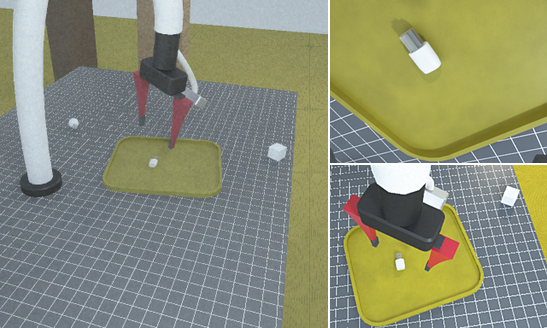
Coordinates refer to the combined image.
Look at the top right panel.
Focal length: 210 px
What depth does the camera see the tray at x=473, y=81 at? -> 18.2cm
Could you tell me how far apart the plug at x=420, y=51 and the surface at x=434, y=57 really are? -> 1.2cm
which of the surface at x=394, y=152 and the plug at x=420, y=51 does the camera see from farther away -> The surface at x=394, y=152
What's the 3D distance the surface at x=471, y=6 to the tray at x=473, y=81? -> 6.4cm
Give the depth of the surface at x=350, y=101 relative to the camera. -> 21.2cm
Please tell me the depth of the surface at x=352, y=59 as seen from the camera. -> 18.6cm
